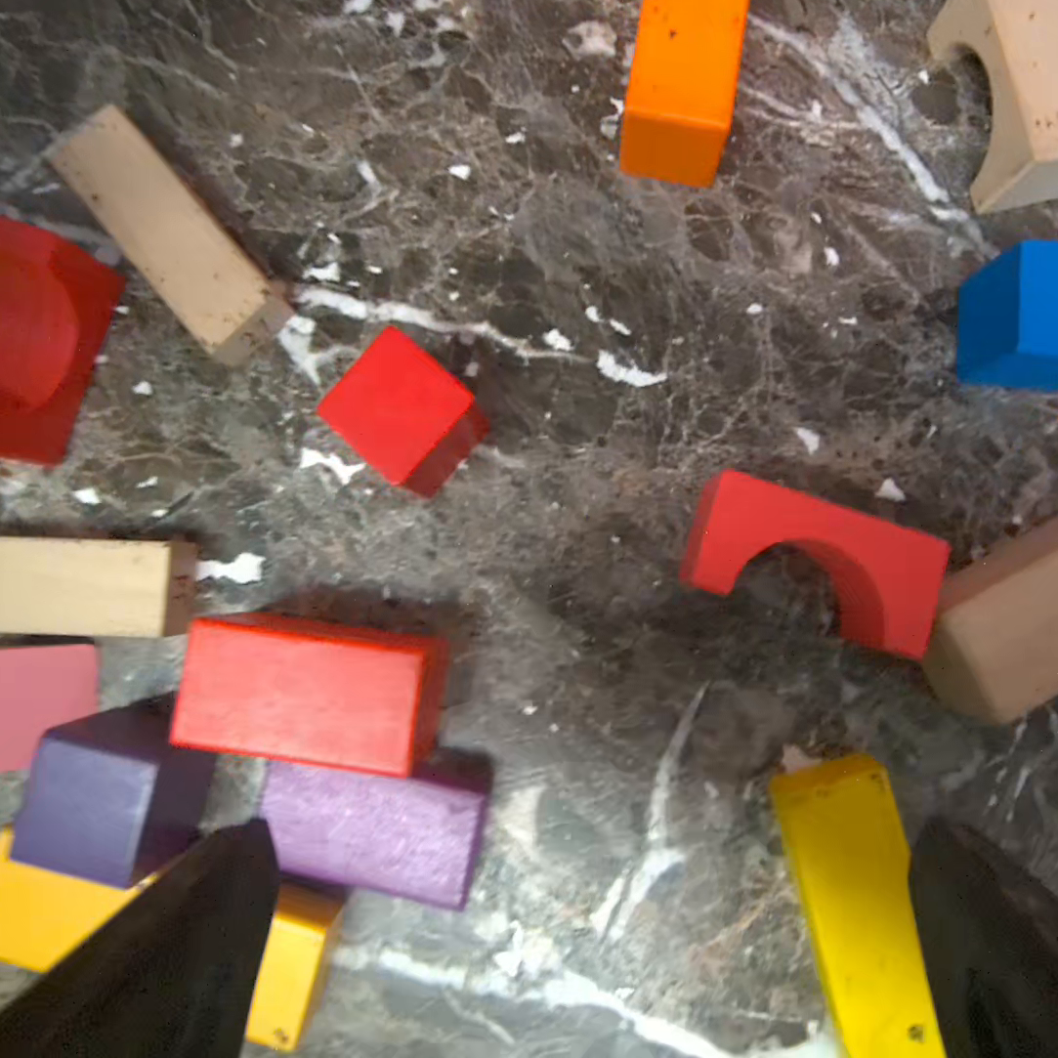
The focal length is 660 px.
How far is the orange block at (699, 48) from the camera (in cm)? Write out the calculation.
True size ≈ 2.9 cm
Endpoints: (636, 38), (741, 56)
Apparent size = sqrt((741 - 636)^2 + (56 - 38)^2) = 107 px
Depth = focal length * true size / apparent size = 660 * 2.9 / 107 = 17.9 cm
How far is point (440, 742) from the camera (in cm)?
19.0
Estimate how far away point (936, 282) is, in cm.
20.5
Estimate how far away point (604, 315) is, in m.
0.20
